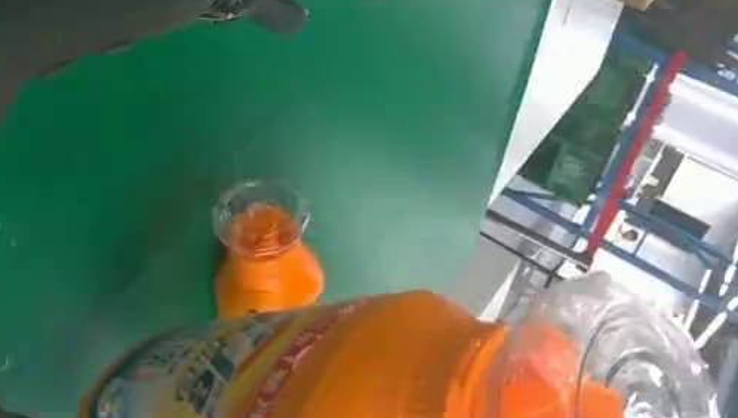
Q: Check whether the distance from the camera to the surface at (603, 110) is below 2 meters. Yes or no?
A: no
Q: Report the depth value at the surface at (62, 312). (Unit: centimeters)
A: Roughly 33.7 centimeters from the viewpoint.
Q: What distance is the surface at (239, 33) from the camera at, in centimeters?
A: The surface at (239, 33) sits about 35.5 centimeters away.
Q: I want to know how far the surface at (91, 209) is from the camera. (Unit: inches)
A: 12.6 inches, roughly.
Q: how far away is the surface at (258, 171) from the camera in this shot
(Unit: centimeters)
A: I'd say 43.5 centimeters.
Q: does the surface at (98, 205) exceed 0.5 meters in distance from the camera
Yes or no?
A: no
